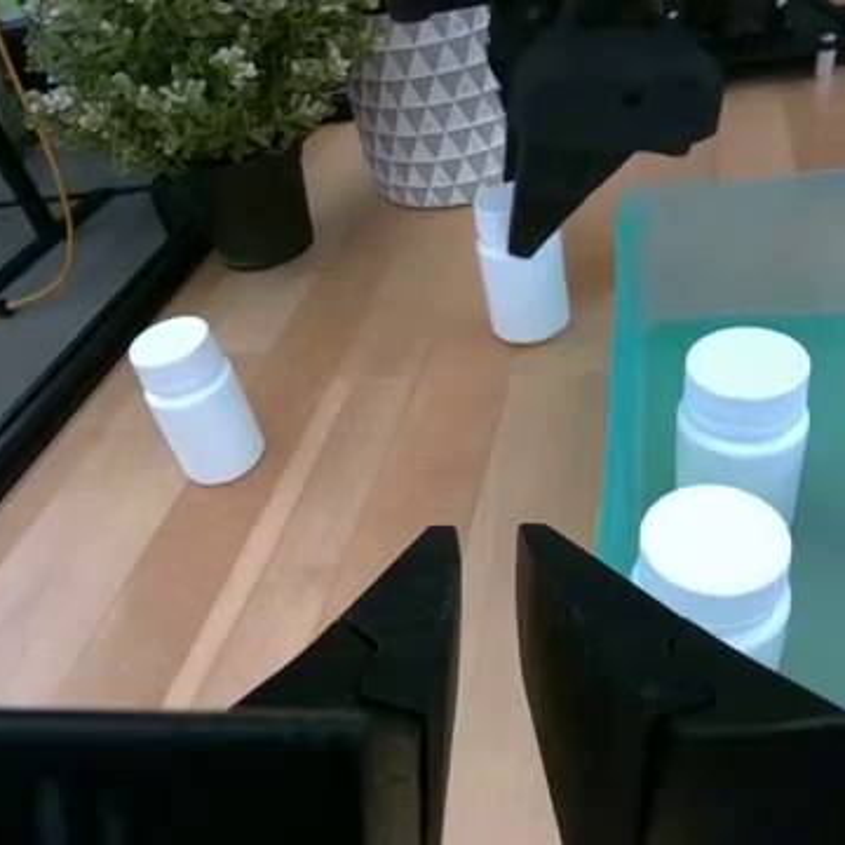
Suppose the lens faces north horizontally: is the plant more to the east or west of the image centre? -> west
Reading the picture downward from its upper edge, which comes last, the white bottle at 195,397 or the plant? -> the white bottle
